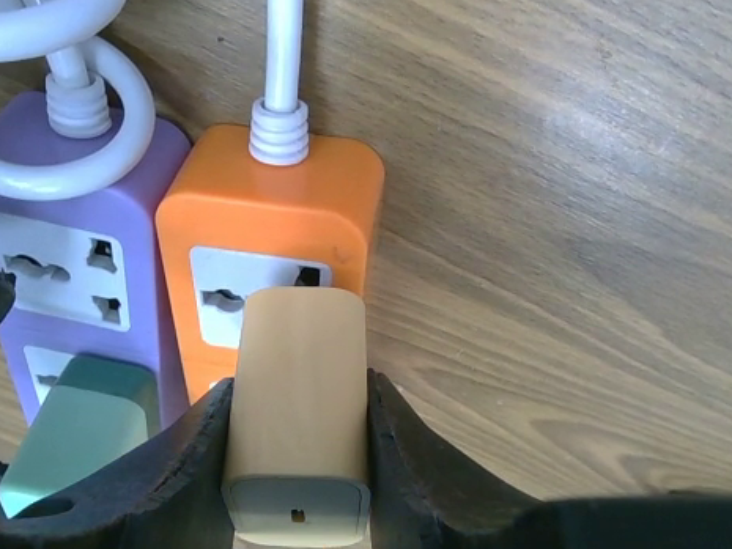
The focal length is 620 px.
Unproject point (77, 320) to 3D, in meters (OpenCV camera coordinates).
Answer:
(-0.079, 0.012, 0.165)

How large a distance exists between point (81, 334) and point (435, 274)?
0.102 metres

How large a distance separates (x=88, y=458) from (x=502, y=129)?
0.130 metres

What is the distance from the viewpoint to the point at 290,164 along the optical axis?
14.5cm

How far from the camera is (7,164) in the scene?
0.126 m

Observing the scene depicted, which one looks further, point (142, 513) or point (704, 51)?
point (704, 51)

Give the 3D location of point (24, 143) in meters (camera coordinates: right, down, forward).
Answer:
(-0.079, -0.030, 0.139)

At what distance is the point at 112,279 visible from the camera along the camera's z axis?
153mm

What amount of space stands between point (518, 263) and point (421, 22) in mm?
71

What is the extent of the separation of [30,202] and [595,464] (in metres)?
0.206

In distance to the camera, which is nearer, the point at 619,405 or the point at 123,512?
the point at 123,512

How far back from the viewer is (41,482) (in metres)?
0.143

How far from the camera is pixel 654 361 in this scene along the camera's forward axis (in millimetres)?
193

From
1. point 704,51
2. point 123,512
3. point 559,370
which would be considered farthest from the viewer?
point 559,370

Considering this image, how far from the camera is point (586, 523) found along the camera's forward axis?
0.034 m

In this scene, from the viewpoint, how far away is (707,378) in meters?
0.195

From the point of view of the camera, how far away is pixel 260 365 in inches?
4.81

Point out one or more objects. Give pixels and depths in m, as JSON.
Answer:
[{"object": "table", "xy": [606, 239], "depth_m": 0.167}, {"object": "tan plug", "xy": [299, 373], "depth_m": 0.121}, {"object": "orange strip", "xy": [323, 192], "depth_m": 0.140}]
